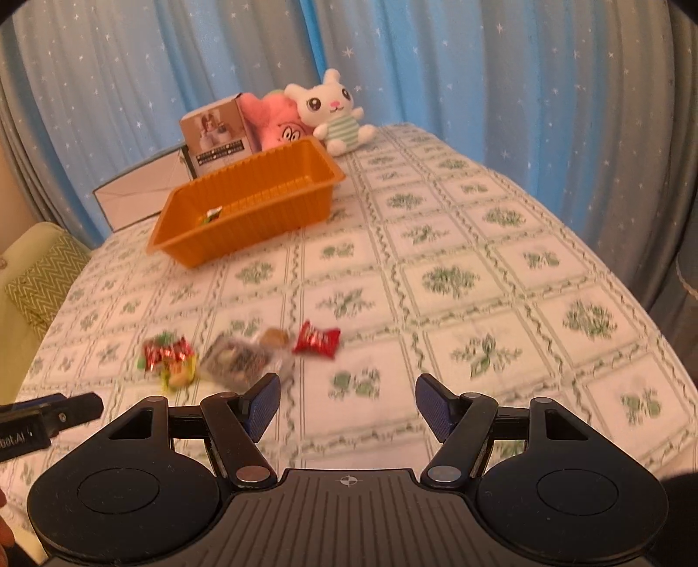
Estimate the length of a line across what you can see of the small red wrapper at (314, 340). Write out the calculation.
Physical size ~ 3.4 cm
Edge pixels: (298, 336), (338, 346)
Size in pixels = sqrt((338 - 298)**2 + (346 - 336)**2) = 41 px
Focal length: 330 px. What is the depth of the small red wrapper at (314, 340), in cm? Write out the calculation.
Distance from the camera = focal length * physical size / size in pixels = 330 * 3.4 / 41 = 27.4 cm
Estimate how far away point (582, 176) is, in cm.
81.4
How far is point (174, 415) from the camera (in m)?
0.078
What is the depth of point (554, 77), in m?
0.606
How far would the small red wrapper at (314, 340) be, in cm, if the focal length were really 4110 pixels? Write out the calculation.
Distance from the camera = focal length * physical size / size in pixels = 4110 * 3.4 / 41 = 340.8 cm
